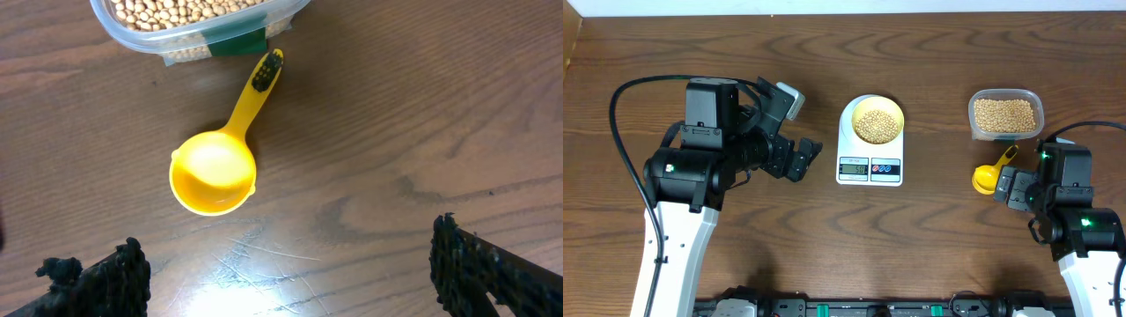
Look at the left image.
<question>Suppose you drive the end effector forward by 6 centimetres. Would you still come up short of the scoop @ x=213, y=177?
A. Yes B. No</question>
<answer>A.</answer>
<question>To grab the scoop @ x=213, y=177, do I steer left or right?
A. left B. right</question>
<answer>A.</answer>
